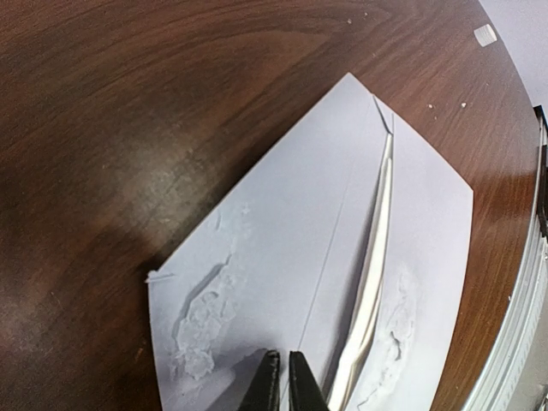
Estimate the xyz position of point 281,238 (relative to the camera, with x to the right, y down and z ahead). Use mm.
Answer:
(0, 9, 101)

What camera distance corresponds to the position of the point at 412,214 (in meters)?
0.14

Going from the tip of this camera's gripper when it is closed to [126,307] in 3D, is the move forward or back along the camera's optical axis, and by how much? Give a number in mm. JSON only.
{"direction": "back", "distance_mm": 17}

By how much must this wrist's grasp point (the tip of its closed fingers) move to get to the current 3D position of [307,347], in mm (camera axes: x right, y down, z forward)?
(9, -2, 8)

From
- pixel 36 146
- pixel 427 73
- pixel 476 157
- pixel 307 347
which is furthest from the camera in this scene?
pixel 476 157

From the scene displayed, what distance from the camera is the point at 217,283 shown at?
0.292 feet

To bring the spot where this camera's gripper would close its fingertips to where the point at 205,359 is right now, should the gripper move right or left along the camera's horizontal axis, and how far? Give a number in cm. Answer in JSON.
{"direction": "left", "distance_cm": 2.6}

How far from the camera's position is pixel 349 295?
0.370 ft

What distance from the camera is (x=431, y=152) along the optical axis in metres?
0.15

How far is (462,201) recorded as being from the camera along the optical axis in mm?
168

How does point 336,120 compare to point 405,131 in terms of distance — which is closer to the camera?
point 336,120

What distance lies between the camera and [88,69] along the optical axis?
0.247 ft

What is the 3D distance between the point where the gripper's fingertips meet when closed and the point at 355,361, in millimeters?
37

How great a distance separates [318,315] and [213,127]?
79 mm

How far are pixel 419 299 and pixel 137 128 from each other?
0.15 metres

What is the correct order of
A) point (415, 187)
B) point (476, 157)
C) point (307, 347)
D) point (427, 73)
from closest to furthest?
point (307, 347)
point (415, 187)
point (427, 73)
point (476, 157)

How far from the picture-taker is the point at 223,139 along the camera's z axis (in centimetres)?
9.6

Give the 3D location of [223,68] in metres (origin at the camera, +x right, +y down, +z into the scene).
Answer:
(-0.022, -0.056, 0.099)

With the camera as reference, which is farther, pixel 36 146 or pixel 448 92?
pixel 448 92

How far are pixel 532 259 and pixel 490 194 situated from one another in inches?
6.36

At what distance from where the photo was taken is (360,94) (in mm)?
131

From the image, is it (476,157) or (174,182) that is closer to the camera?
(174,182)

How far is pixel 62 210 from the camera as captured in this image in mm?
70

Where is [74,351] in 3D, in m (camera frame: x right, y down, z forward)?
(-0.064, 0.042, 0.066)

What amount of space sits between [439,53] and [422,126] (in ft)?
0.31

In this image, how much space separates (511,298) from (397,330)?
192 mm

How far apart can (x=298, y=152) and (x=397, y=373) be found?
0.12 m
